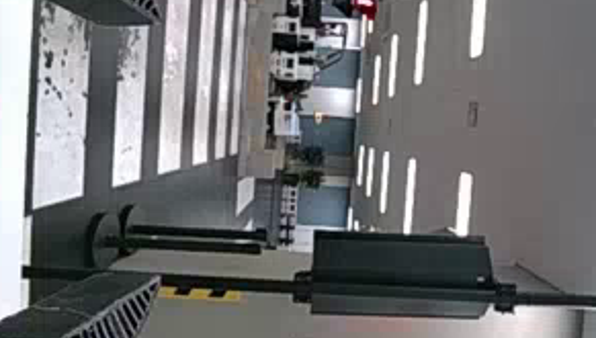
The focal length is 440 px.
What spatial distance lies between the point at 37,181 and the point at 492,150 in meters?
3.23

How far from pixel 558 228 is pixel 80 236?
105.28 inches

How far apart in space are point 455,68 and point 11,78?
4.66 meters

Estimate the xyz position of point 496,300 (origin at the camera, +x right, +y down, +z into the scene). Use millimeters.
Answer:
(724, 477, 1591)

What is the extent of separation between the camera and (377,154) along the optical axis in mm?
8813

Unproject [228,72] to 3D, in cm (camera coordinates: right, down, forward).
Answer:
(-82.8, -116.3, 533.0)

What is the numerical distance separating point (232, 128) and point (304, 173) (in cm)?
460.1

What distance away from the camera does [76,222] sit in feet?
7.08

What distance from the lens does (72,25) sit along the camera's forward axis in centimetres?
197.1

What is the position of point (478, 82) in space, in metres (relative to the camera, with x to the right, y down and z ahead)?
(1.681, -0.804, 4.006)

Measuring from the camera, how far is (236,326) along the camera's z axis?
2394 millimetres

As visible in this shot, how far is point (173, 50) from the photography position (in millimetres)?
3343

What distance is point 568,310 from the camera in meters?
2.32

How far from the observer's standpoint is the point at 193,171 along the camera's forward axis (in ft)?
13.65

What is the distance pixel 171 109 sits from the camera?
3.38 metres

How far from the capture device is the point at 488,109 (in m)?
3.74

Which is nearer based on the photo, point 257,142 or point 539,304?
point 539,304

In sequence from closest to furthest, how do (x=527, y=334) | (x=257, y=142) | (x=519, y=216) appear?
(x=527, y=334)
(x=519, y=216)
(x=257, y=142)

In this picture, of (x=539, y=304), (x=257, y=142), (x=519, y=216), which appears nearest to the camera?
(x=539, y=304)

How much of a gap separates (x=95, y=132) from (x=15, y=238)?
181.5 centimetres

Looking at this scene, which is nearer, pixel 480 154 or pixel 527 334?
pixel 527 334

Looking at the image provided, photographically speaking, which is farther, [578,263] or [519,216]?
[519,216]

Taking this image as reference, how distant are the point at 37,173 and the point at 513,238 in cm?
302.0
